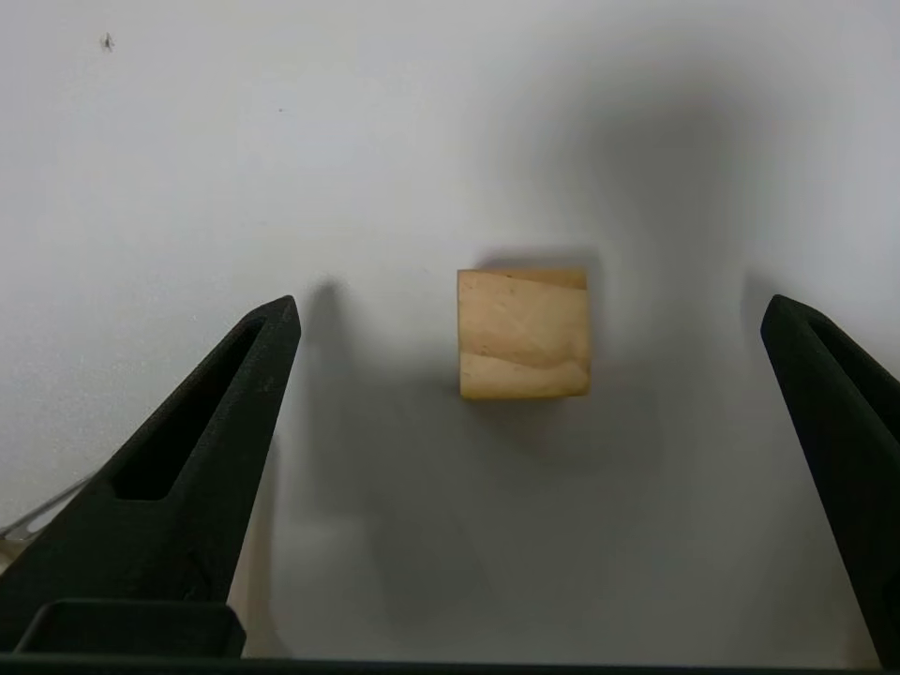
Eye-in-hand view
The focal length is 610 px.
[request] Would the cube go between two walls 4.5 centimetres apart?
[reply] yes
